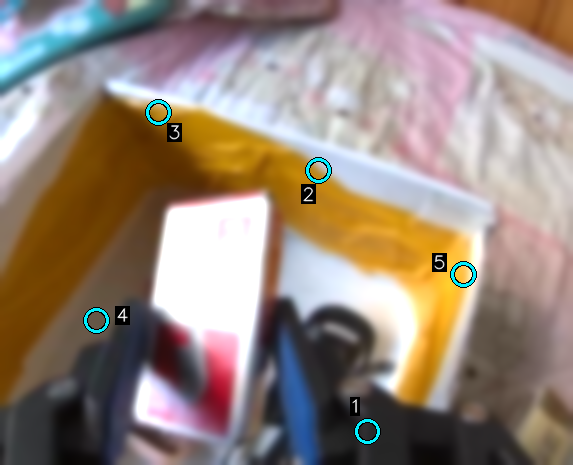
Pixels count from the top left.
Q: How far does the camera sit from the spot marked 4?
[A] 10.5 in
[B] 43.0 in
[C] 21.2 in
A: A
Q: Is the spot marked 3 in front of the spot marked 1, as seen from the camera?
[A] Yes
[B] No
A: B
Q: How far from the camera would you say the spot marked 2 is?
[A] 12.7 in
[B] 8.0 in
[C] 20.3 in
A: B
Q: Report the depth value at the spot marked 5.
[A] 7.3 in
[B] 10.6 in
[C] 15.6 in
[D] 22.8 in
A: A
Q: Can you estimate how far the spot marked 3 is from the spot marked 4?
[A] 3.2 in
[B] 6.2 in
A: B
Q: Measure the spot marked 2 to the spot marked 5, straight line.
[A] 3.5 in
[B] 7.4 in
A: A
